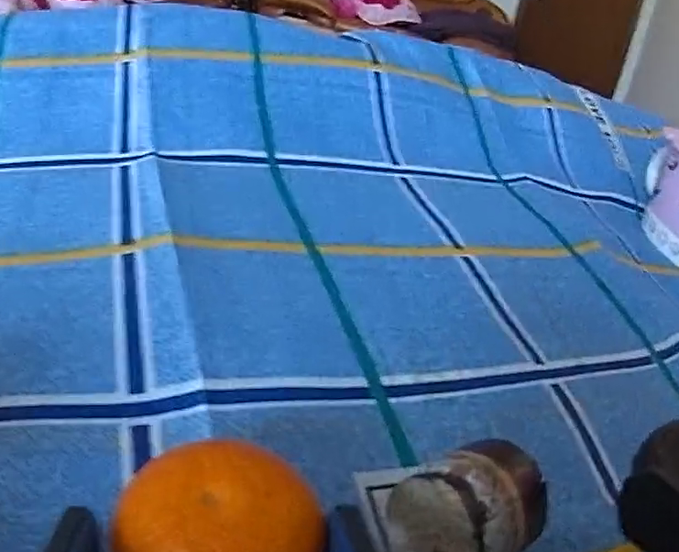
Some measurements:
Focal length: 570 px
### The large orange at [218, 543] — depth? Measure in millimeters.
92

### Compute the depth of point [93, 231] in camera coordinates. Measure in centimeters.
21.4

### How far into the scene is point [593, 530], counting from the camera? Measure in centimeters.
15.6

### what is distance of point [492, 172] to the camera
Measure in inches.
14.2

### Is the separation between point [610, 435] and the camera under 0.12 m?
No

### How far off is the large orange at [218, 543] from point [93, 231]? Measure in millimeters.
161

